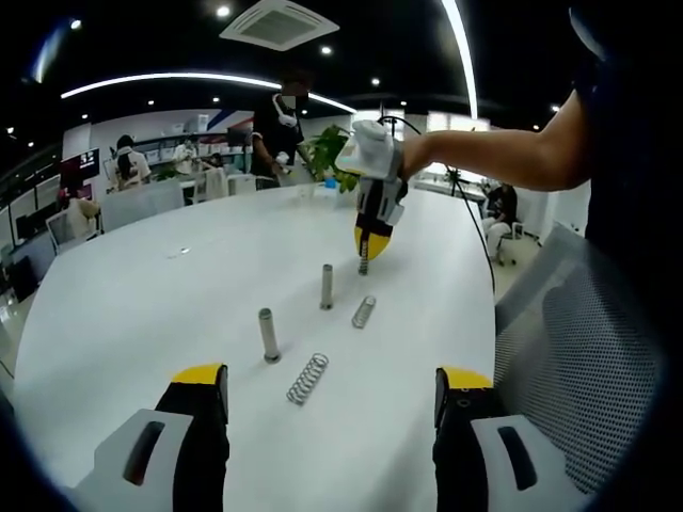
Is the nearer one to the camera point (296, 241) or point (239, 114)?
point (296, 241)

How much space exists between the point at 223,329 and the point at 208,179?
2761 mm

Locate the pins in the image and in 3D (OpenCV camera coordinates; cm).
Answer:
(268, 334), at (-6.1, 6.1, 18.2)

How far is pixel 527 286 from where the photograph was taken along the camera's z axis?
0.805ft

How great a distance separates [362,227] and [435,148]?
17.0cm

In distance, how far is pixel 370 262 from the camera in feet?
1.34

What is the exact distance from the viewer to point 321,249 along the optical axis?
1.512ft

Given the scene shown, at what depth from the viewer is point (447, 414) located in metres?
0.07

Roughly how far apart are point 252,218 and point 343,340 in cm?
57.0

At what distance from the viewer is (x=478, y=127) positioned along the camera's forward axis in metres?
3.65

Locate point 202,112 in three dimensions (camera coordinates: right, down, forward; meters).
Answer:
(-2.891, -3.200, 3.321)

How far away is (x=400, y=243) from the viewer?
516mm

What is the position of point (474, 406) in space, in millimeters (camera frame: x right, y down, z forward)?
(54, 57, 64)

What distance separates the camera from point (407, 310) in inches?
11.14

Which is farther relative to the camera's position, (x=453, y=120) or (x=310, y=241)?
(x=453, y=120)

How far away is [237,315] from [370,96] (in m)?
5.46

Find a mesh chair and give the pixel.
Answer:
(576,353)

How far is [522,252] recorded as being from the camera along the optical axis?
2.98 meters

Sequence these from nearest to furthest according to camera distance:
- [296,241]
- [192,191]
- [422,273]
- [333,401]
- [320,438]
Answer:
[320,438] < [333,401] < [422,273] < [296,241] < [192,191]
